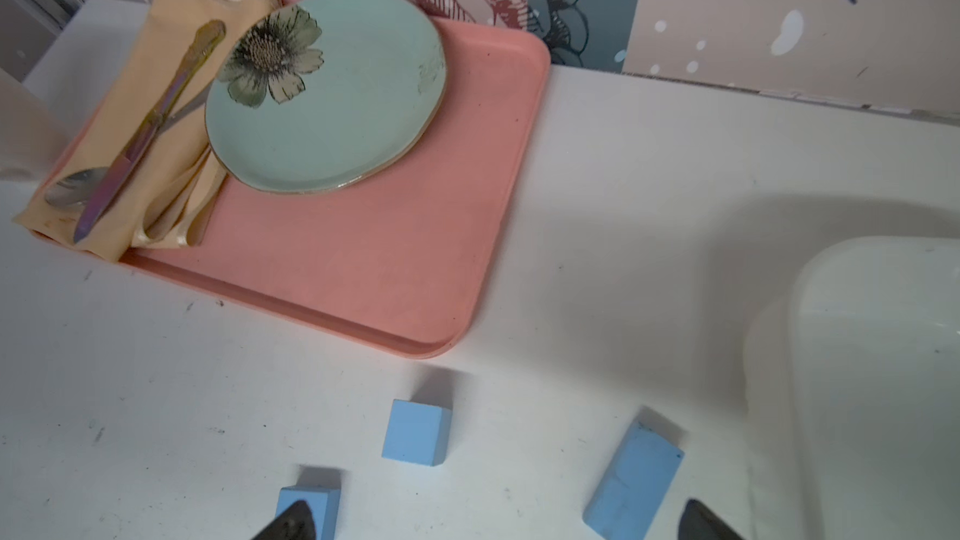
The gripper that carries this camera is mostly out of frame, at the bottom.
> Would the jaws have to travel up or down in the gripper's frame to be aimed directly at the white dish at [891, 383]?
down
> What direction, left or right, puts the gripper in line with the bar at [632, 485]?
right
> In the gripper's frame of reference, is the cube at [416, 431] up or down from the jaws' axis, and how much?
down 0.059 m
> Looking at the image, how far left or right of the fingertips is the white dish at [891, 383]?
right 0.232 m
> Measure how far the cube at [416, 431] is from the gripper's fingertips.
around 0.118 m
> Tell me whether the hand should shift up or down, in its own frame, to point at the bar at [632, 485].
down
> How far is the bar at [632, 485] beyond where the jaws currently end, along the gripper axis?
around 0.076 m
